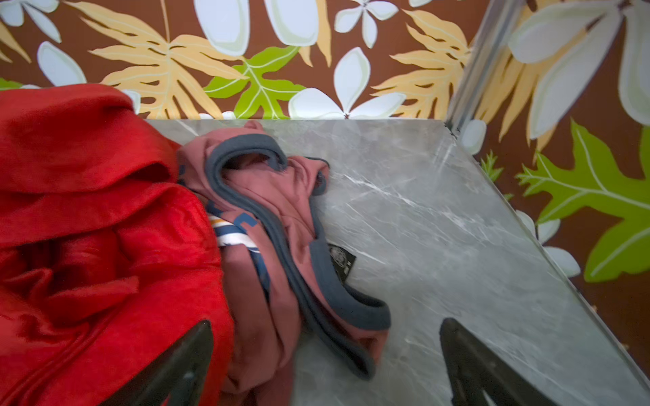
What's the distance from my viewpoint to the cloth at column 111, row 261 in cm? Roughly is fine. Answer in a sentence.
The z-distance from the camera to the cloth at column 111, row 261 is 12 cm.
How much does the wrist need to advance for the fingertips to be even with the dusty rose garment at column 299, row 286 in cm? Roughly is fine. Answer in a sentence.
Along the gripper's pointing direction, the dusty rose garment lies ahead of the fingertips by 7 cm.
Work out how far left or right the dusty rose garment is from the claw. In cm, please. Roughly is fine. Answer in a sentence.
The lateral move that lines the hand up with the dusty rose garment is 2 cm left.
